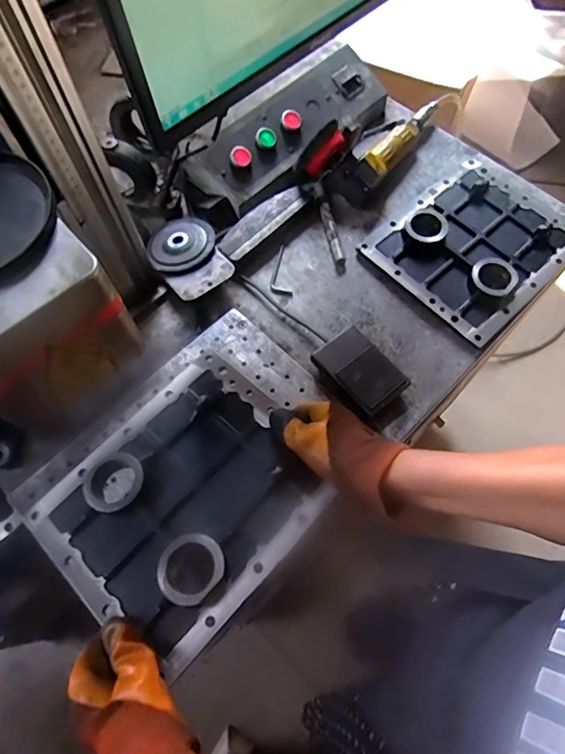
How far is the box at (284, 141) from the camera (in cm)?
70.7
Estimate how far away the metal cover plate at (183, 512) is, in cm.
45.6
